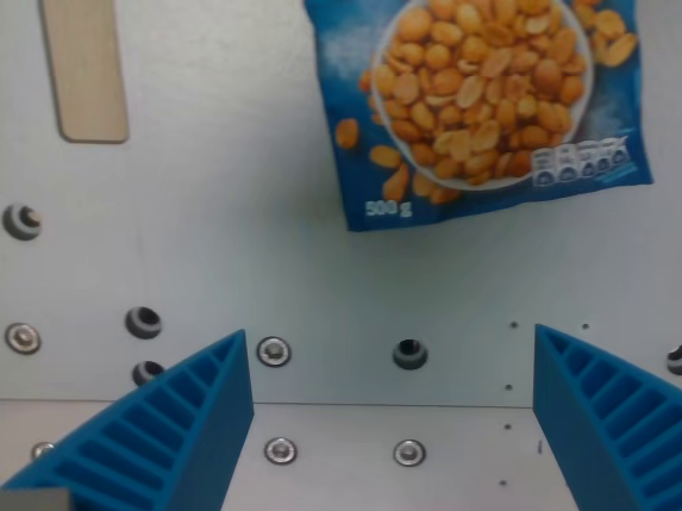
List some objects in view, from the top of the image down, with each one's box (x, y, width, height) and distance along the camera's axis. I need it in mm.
blue peanut bag: [306, 0, 346, 231], 297 mm
wooden stick: [42, 0, 87, 143], 311 mm

